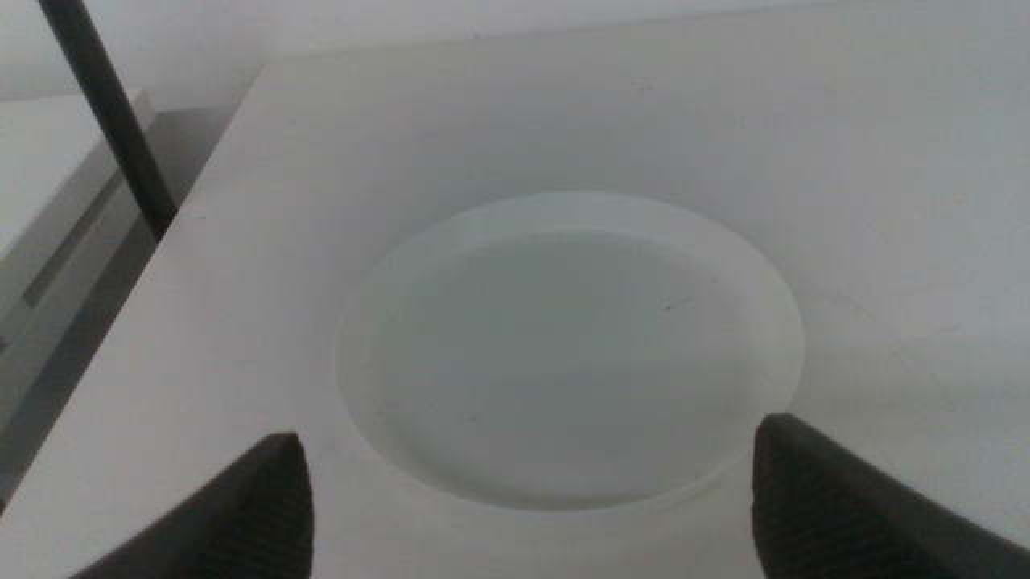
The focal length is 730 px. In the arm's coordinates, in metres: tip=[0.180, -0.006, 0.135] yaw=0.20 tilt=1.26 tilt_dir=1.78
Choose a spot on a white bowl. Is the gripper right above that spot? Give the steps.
White bowl: pixel (573, 346)
Going straight down, the gripper lands: below the picture
Offset right in the picture ~ 0.015 m
Offset up in the picture ~ 0.151 m
Picture right, in the arm's axes = (cos(yaw), sin(yaw)) = (cos(0.20), sin(0.20)) = (0.980, 0.199)
Picture up, in the arm's axes = (-sin(yaw), cos(yaw)) = (-0.199, 0.980)
Move = offset right * picture right + offset up * picture up = 0.015 * (0.980, 0.199) + 0.151 * (-0.199, 0.980) = (-0.015, 0.151) m
Target = tip + move = (0.180, -0.006) + (-0.015, 0.151) = (0.165, 0.145) m
Length of the move = sqrt((-0.015)**2 + 0.151**2) = 0.152 m
Lined up (within 0.02 m)? 0.152 >= 0.02, so no
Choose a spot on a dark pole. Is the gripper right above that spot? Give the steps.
Dark pole: pixel (105, 113)
Going straight down, the gripper lands: below the picture
Offset right in the picture ~ -0.221 m
Offset up in the picture ~ 0.289 m
Picture right, in the arm's axes = (cos(yaw), sin(yaw)) = (cos(0.20), sin(0.20)) = (0.980, 0.199)
Picture up, in the arm's axes = (-sin(yaw), cos(yaw)) = (-0.199, 0.980)
Move = offset right * picture right + offset up * picture up = -0.221 * (0.980, 0.199) + 0.289 * (-0.199, 0.980) = (-0.274, 0.239) m
Target = tip + move = (0.180, -0.006) + (-0.274, 0.239) = (-0.094, 0.233) m
Length of the move = sqrt((-0.274)**2 + 0.239**2) = 0.364 m
Lined up (within 0.02 m)? 0.364 >= 0.02, so no
